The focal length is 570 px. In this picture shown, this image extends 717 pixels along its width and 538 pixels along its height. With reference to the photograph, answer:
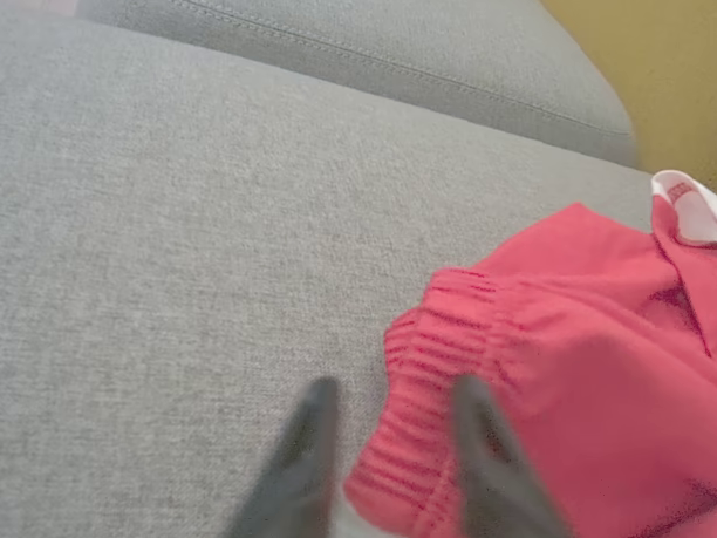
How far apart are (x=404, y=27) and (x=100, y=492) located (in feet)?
1.653

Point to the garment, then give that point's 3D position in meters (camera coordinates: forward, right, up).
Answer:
(697, 426), at (0.113, 0.071, -0.033)

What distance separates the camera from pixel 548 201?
303mm

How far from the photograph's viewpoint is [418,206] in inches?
9.94

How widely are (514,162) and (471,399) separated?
0.263m

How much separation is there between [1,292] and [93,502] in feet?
0.218

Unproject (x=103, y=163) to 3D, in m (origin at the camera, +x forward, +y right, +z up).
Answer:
(0.210, -0.089, 0.036)

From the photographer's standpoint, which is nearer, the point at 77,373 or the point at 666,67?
the point at 77,373

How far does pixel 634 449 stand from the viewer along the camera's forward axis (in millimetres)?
115

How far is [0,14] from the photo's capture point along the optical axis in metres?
0.285

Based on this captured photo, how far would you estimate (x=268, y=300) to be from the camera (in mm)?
182

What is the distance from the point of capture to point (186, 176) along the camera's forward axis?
218 millimetres

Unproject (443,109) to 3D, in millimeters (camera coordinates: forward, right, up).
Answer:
(544, 79, 145)

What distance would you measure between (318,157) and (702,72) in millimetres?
561

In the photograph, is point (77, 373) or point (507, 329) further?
point (77, 373)

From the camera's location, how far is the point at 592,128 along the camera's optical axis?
598 millimetres

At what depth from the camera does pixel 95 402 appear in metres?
0.140

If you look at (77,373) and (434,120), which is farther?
(434,120)
